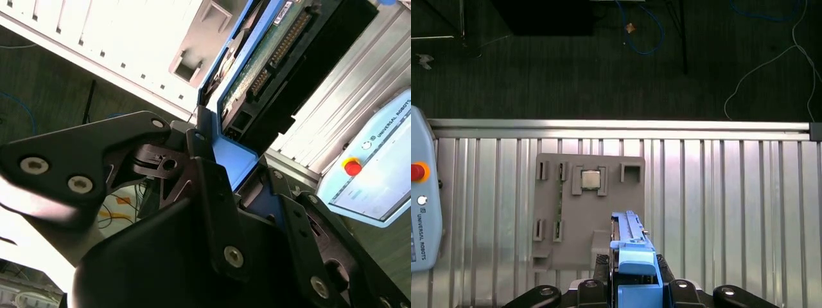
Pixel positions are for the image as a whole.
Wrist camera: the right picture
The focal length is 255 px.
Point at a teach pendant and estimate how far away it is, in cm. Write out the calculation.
Pixel: (421, 212)
Endpoints: (426, 120), (426, 270)
Size in the image = 270 - 120 = 150 px
True size ≈ 26.6 cm
Depth = focal length · true size / size in the image = 255 · 26.6 / 150 = 45.2 cm
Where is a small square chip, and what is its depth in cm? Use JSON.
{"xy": [592, 179], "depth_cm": 46.8}
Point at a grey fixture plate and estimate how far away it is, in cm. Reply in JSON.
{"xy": [588, 212], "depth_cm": 47.6}
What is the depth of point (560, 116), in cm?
131.1
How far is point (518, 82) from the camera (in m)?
1.312
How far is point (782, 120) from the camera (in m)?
1.356
